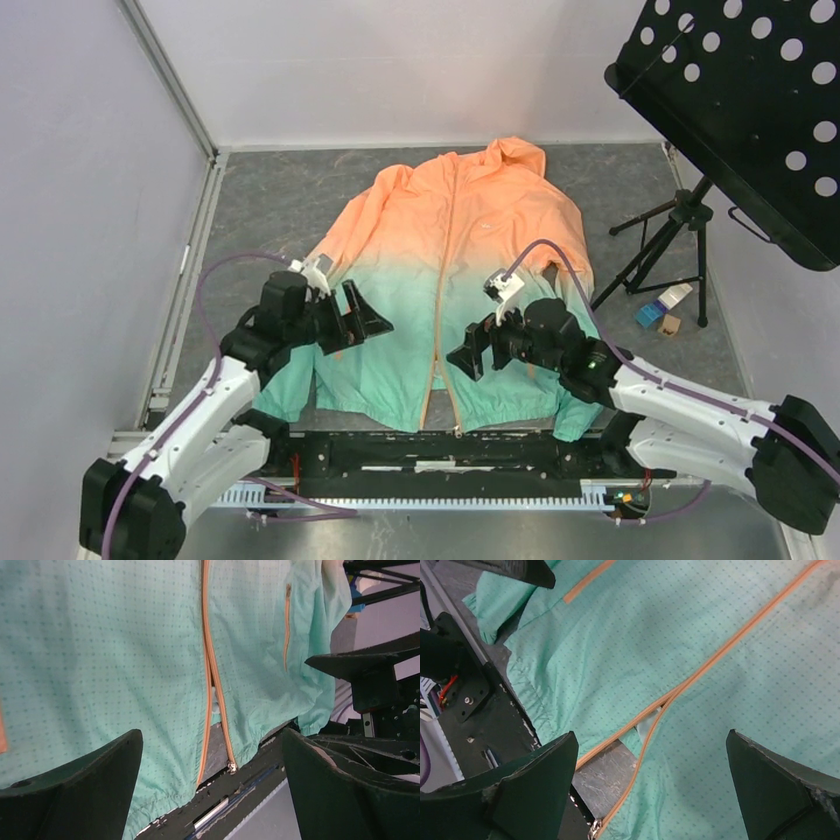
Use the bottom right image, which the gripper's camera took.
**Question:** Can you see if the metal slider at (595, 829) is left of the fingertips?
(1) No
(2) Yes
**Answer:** 2

